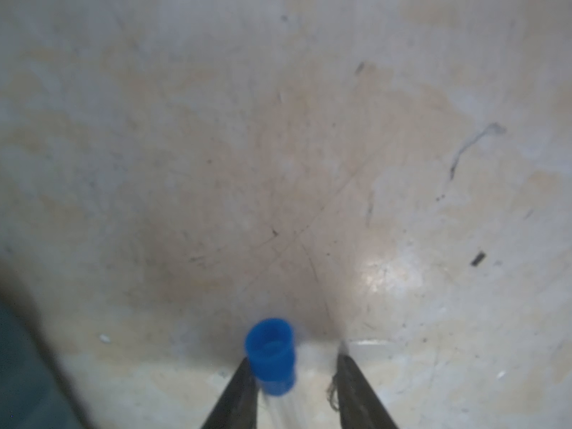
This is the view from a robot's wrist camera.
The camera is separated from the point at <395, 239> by seven centimetres.
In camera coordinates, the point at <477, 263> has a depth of seven centimetres.
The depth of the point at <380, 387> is nine centimetres.
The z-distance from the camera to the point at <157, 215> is seven centimetres.
